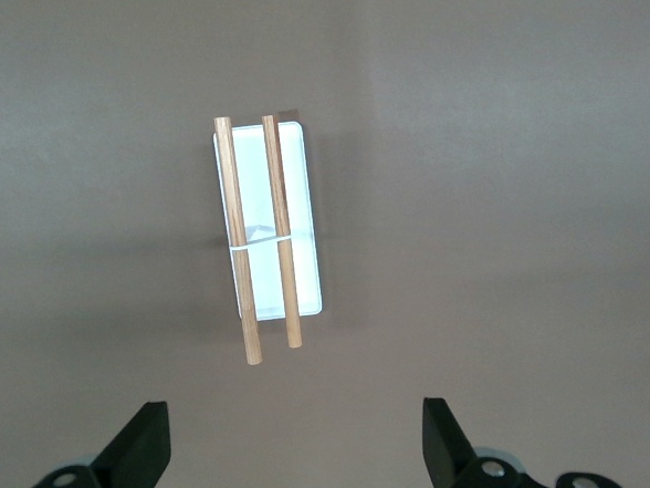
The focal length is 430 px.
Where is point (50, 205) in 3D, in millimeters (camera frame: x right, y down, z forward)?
(-333, -47, 515)

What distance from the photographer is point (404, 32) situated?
0.497m

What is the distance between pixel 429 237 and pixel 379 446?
0.300m

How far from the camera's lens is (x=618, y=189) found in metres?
0.541

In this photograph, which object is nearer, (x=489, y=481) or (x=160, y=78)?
(x=489, y=481)

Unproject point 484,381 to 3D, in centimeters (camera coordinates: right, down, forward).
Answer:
(21.8, 18.7, 58.2)

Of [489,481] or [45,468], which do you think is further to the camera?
[45,468]

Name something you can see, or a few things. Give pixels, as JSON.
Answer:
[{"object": "rack", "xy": [268, 230]}]

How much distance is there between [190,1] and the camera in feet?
1.581

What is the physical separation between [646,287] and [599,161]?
0.608 feet

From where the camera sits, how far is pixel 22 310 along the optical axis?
536 mm

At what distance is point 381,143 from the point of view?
0.519 meters

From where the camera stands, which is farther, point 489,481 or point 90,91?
point 90,91

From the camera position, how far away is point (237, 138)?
50.9 cm

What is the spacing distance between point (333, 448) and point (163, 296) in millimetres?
311

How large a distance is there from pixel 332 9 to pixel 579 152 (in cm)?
34.9

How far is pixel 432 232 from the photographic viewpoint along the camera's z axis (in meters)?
0.541

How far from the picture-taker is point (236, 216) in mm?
395
